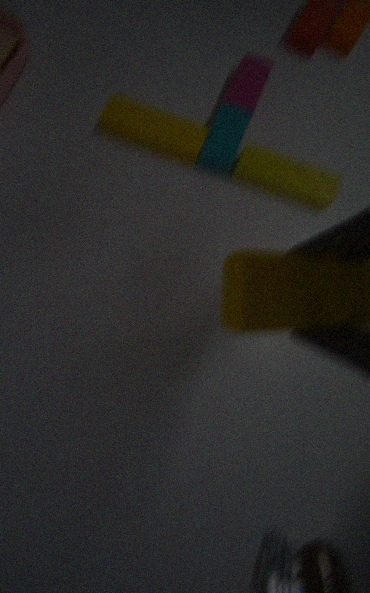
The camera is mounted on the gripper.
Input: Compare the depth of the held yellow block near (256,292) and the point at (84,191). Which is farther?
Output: The point at (84,191)
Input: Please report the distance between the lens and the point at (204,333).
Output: 7.2 in
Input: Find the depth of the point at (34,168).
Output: 7.5 in
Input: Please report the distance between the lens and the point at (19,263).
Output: 7.1 in
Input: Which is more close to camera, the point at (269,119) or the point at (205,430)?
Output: The point at (205,430)
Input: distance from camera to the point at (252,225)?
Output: 7.7 in
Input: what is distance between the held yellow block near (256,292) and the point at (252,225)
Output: 5.6 in
